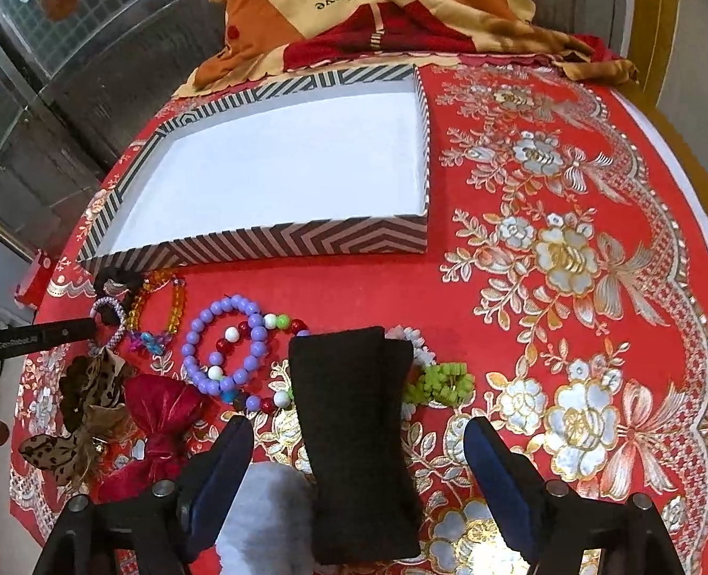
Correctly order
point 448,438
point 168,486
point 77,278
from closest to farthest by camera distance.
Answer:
1. point 168,486
2. point 448,438
3. point 77,278

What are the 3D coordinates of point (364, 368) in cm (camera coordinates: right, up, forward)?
(0.4, -3.4, 13.2)

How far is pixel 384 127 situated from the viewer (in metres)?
0.28

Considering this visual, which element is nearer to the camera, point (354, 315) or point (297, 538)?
point (297, 538)

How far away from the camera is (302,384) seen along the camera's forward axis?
13.4 centimetres

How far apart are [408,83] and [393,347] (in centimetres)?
29.9

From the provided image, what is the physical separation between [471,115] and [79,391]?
0.43 metres

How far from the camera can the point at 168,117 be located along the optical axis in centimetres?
45.3

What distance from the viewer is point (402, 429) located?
15.4cm

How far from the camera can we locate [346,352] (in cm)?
13.6

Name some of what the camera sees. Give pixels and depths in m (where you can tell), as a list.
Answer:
- dark red bow (161, 410): 0.166 m
- shallow striped tray (265, 238): 0.201 m
- grey pompom (265, 537): 0.105 m
- purple bead bracelet (202, 324)
- black band (355, 436)

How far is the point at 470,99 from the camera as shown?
0.29 m

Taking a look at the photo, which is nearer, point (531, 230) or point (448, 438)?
point (448, 438)

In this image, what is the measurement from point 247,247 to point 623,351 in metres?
0.25

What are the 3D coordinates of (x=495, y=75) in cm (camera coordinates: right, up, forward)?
(17.3, 27.4, 32.0)

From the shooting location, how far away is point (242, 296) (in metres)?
0.20

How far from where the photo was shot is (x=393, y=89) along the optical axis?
30.9 cm

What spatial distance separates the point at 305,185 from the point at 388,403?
0.19 metres
